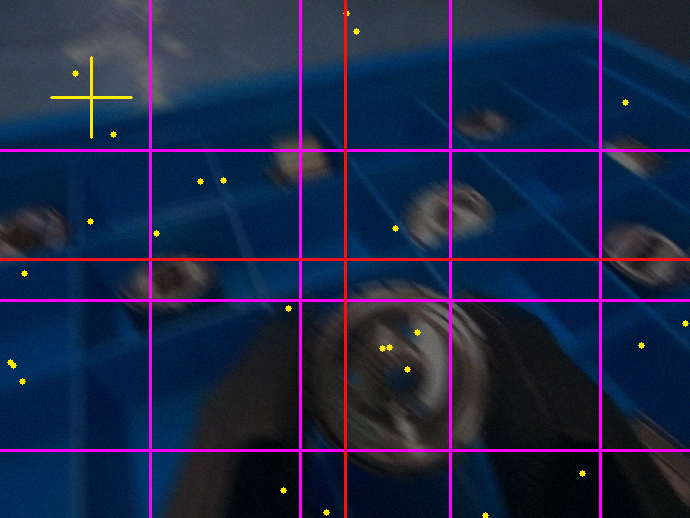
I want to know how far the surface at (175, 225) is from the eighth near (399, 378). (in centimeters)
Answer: 10
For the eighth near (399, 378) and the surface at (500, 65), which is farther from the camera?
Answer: surface at (500, 65)
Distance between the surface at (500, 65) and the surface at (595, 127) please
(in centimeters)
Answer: 5
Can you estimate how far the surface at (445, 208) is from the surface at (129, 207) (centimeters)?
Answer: 13
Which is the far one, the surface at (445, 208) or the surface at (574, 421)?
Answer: surface at (445, 208)
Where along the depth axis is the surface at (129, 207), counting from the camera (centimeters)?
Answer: 18
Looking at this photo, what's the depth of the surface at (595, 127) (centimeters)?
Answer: 20
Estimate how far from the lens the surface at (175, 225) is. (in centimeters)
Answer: 15
